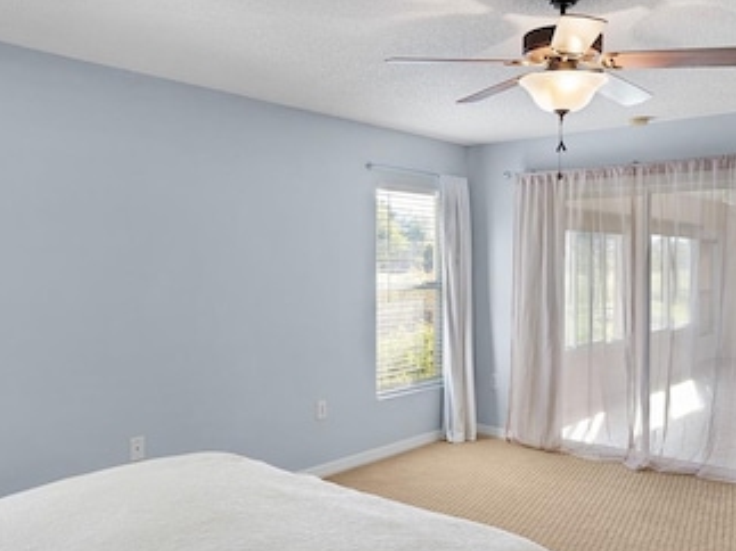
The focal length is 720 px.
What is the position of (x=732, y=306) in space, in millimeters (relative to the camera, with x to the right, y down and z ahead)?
(2343, 198, 4417)

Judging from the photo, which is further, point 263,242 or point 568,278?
point 568,278

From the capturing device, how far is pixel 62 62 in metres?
3.57

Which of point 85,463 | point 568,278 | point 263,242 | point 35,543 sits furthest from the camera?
point 568,278

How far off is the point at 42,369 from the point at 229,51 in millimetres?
1724

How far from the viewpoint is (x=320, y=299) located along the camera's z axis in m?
4.76

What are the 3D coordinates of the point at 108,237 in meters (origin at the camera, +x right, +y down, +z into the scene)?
(-1.29, -0.19, 3.72)

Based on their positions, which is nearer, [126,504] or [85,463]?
[126,504]

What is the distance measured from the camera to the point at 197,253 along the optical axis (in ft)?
13.4

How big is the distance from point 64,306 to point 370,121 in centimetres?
235

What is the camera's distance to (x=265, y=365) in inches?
175

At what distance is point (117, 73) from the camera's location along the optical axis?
12.3 feet

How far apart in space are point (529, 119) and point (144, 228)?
2560 mm

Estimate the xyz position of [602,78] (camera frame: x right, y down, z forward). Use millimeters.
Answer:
(847, -709, 2520)

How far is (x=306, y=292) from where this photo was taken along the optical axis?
4678mm

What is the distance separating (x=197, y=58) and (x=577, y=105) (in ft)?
6.17

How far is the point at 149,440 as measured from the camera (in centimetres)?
389

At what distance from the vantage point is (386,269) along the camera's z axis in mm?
5231

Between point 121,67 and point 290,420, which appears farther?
point 290,420

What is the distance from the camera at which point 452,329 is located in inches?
218

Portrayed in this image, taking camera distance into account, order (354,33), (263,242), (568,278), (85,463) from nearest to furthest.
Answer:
(354,33) < (85,463) < (263,242) < (568,278)

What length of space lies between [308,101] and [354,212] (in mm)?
901

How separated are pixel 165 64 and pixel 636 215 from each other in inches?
124
